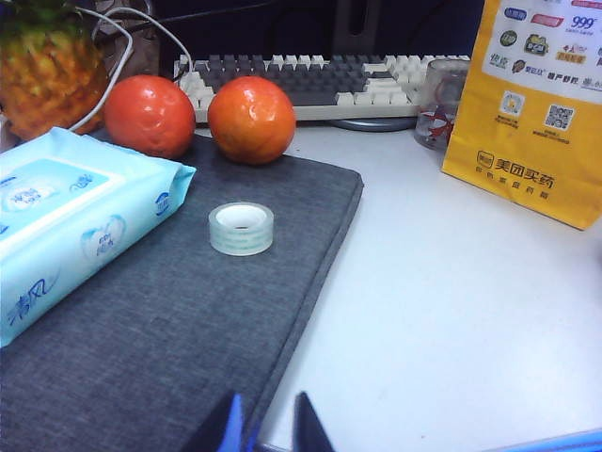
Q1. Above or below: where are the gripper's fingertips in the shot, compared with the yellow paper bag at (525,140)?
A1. below

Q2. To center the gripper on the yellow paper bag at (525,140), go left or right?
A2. right

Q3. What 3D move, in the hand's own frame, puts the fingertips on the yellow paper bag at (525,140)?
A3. right 0.205 m, down 0.042 m, forward 0.321 m

